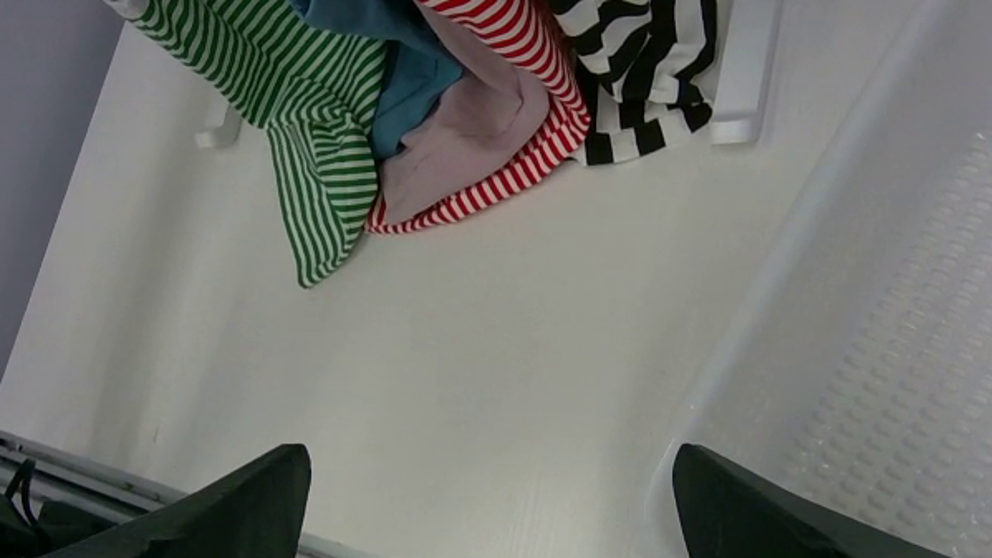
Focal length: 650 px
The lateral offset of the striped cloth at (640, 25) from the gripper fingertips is nine centimetres right.
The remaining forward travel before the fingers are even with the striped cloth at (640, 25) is thirty-five centimetres.
